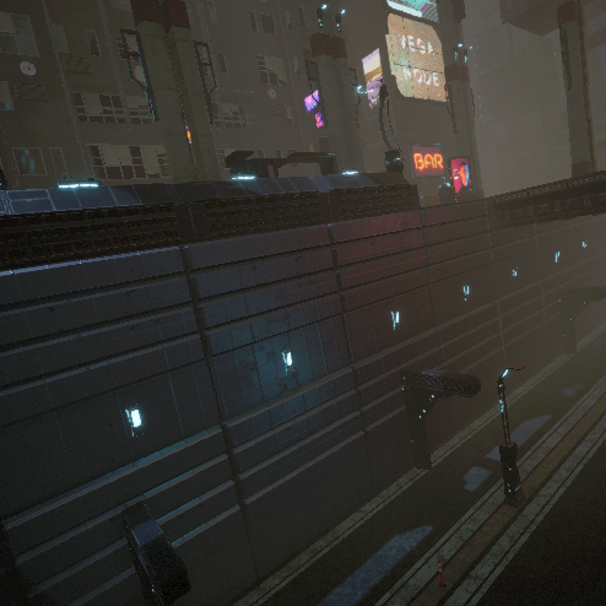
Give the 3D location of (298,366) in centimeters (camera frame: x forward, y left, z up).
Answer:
(1496, 15, -241)

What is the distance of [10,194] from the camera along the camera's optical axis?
10614 mm

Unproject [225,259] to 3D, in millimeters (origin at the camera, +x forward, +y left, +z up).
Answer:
(13009, 2552, 1431)

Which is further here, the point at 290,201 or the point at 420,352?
the point at 420,352

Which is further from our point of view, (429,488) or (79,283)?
(429,488)

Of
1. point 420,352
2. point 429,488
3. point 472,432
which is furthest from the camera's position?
point 472,432

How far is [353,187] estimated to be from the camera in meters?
17.3

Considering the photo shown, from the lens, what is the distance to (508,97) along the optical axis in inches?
2090

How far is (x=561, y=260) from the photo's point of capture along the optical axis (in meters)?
29.1

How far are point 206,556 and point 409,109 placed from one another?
35.6 meters

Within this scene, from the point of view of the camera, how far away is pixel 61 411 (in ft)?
34.4

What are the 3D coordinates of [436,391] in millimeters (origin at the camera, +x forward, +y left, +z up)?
(16831, -5776, -3853)

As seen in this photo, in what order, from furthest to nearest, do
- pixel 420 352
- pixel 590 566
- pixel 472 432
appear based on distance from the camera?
pixel 472 432 > pixel 420 352 > pixel 590 566

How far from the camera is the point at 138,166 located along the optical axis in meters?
22.3

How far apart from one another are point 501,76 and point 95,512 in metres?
63.0

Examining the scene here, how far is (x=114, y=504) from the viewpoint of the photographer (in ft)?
36.1

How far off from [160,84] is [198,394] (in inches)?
494

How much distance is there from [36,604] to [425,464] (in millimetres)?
15028

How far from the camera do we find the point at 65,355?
10370mm

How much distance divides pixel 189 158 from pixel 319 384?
1091cm

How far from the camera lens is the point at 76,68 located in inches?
792

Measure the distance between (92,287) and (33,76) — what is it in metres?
15.5

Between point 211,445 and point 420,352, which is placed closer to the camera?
point 211,445
